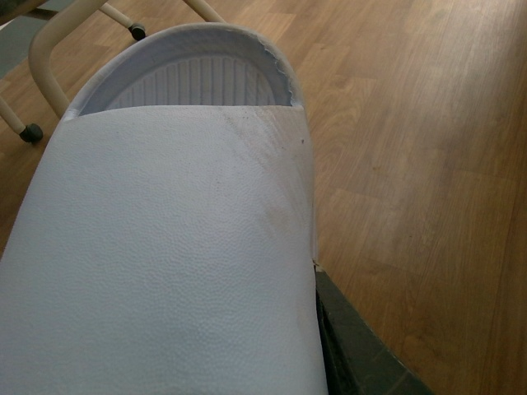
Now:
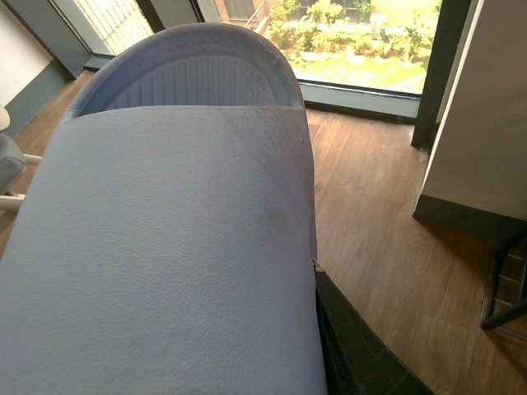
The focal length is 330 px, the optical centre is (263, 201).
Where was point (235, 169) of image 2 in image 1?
moved
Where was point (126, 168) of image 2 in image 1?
moved
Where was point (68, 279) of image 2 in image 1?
moved
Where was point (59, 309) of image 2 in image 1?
moved
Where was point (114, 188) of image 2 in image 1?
moved
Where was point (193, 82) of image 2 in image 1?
moved
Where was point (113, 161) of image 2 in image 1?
moved
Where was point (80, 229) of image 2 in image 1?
moved
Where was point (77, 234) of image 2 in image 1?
moved
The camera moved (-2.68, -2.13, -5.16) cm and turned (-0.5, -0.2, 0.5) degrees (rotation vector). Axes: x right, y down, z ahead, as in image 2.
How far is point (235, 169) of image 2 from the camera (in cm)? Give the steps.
In image 1: it moved, so can't triangulate
Estimated depth ≈ 7.1 cm
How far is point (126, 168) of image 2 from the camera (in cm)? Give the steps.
In image 1: it moved, so can't triangulate
Estimated depth ≈ 7.1 cm
